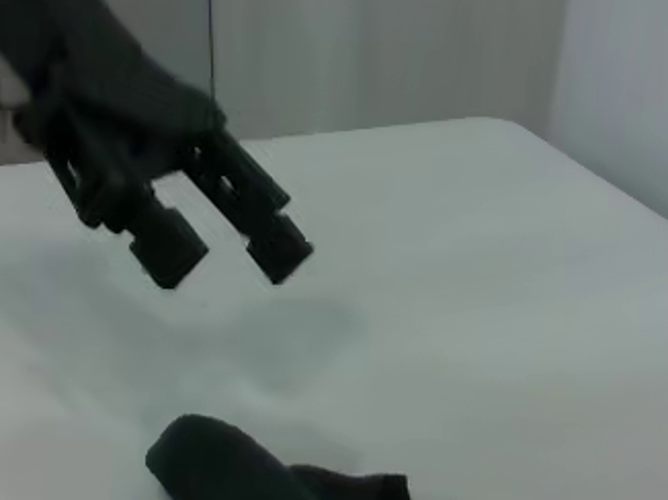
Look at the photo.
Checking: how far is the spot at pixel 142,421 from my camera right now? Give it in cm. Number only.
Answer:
53.6
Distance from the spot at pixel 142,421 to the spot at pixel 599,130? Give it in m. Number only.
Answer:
0.442
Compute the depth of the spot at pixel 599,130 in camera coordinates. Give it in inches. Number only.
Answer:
33.7
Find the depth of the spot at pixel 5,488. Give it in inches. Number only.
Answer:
19.2
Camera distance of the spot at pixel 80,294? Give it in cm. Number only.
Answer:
64.2
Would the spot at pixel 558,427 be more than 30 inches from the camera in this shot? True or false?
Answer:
False
